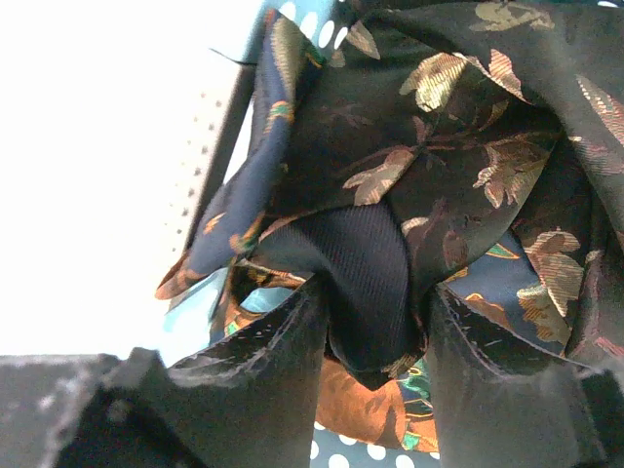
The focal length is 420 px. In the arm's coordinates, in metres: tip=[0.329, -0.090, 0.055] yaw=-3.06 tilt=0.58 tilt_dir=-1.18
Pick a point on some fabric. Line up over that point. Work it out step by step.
Fabric: pixel (552, 134)
Where the gripper would land: (372, 284)
Error right in the image ~ 0.057 m
Error up in the image ~ 0.052 m
Image right, in the arm's axes = (cos(yaw), sin(yaw)) = (cos(-3.06), sin(-3.06)) = (-0.997, -0.082)
Image up, in the arm's axes = (-sin(yaw), cos(yaw)) = (0.082, -0.997)
Move = error right * image right + error up * image up = 0.057 * (-0.997, -0.082) + 0.052 * (0.082, -0.997) = (-0.053, -0.057) m
Goal = tip + move = (0.329, -0.090) + (-0.053, -0.057) = (0.276, -0.147) m
Distance to move = sqrt((-0.053)**2 + (-0.057)**2) = 0.078 m
Already lined up (within 0.02 m)? 0.078 >= 0.02, so no
